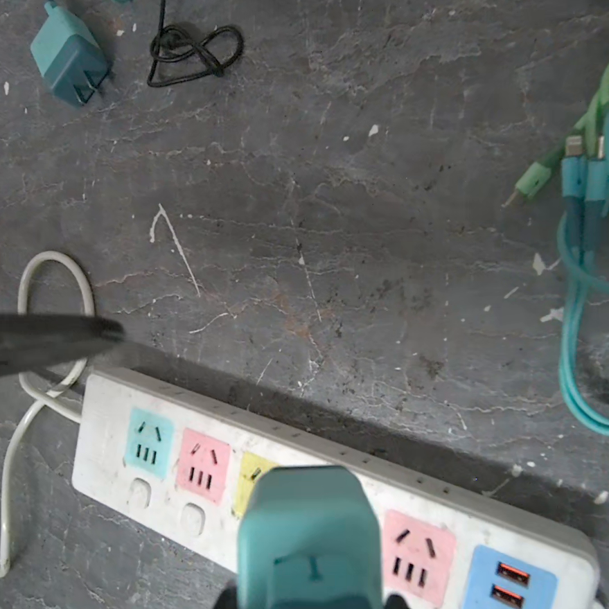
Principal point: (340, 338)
> Roughly where is the white power strip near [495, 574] relative to the camera, in mm? Use x right, y down, z forward for the axes and give x, y, z.
78, 93, 204
> Compute the position of the teal plug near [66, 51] relative to the camera in mm. Axis convention: x right, y down, z forward.
-173, -192, 321
